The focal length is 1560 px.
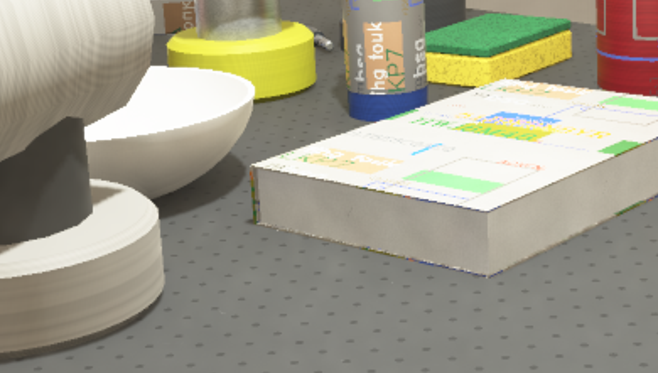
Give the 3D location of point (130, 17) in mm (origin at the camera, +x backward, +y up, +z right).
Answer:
(-580, 63, -74)

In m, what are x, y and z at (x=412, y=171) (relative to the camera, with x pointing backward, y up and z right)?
(-0.647, 0.006, 0.035)

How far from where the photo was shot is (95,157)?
2.188 feet

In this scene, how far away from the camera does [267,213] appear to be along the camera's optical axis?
675 millimetres

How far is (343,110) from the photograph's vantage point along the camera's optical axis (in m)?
0.87

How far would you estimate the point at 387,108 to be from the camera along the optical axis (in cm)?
83.8

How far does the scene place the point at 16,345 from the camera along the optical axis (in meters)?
0.54

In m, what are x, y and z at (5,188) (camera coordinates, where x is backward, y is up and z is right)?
(-0.554, -0.001, -0.115)

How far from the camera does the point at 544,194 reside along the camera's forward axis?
0.62 meters

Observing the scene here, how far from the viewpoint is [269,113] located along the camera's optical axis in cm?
87.4

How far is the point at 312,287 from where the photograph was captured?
1.965 ft

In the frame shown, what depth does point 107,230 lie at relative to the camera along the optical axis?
56.8 centimetres
